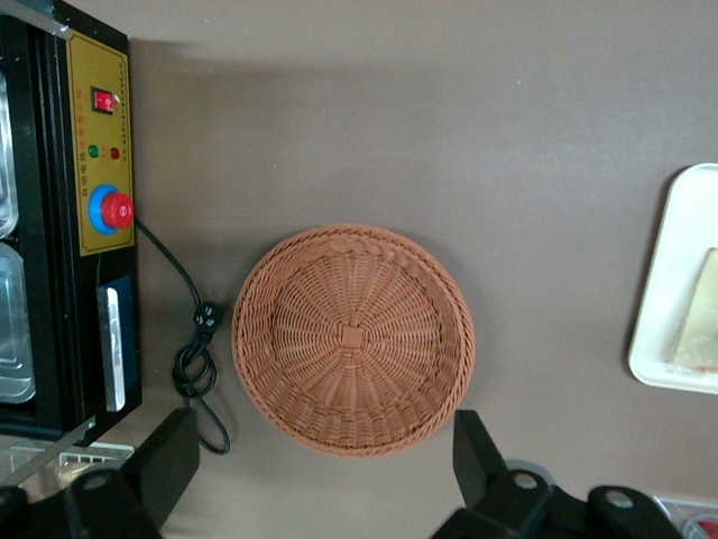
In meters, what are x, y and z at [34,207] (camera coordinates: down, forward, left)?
(-0.070, 0.440, 0.334)

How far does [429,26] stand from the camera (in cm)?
48.9

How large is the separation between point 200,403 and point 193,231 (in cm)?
24.3

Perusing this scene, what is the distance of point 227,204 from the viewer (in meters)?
0.555

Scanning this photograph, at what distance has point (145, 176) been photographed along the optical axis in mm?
560

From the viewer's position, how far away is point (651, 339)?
526 millimetres

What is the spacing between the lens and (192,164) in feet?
1.805

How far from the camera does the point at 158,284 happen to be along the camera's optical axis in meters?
0.588

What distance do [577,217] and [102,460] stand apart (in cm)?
73.9

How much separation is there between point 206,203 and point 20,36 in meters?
0.233

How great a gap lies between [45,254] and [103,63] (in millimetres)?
217

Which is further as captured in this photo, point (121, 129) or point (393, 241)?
point (121, 129)

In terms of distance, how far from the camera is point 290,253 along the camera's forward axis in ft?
1.670

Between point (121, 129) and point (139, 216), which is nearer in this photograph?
point (121, 129)

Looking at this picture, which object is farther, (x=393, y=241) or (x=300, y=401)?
(x=300, y=401)

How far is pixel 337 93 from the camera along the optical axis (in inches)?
20.23

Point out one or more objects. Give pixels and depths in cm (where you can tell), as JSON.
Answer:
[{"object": "black cable", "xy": [198, 338]}, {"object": "whole basket", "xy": [351, 340], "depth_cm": 55.6}]

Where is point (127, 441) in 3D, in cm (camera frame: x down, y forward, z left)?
(24.8, 64.6, 35.1)
